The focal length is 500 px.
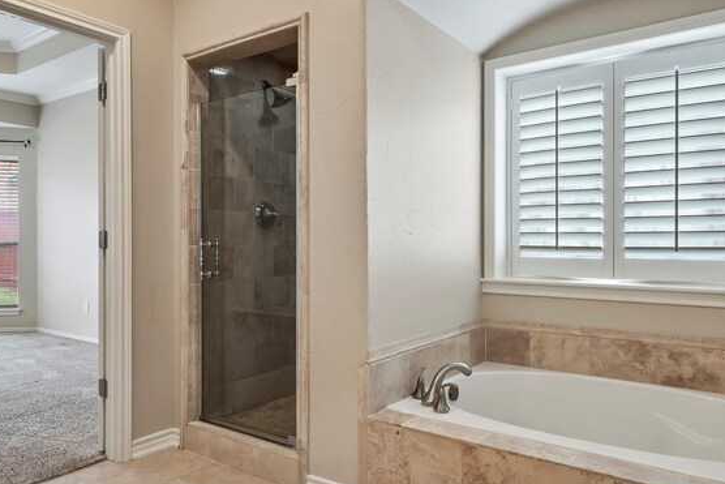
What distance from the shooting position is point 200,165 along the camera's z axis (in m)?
2.75

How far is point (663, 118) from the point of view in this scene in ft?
7.65

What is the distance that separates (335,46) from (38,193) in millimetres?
5386

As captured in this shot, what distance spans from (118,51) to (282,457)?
2.06 metres

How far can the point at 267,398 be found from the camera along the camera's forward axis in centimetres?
269

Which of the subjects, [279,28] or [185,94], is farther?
[185,94]

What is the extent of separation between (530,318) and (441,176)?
94cm

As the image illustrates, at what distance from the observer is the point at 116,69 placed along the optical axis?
2.49 meters

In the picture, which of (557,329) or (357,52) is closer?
(357,52)

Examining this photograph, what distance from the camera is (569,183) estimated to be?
2597 mm

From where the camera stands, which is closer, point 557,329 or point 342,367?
point 342,367

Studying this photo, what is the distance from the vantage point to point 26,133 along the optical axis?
6.06m

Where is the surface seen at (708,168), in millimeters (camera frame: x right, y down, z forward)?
(1552, -327, 2221)

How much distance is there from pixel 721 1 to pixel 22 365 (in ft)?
17.7

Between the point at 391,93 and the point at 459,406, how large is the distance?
1443 mm

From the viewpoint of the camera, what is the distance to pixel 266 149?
278 cm

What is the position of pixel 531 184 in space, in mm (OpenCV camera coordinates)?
(924, -313, 2737)

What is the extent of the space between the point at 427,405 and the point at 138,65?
7.00 feet

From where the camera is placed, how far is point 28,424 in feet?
9.63

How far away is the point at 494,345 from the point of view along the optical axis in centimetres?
277

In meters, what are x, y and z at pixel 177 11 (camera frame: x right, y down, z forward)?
(-0.97, -1.21, 2.71)
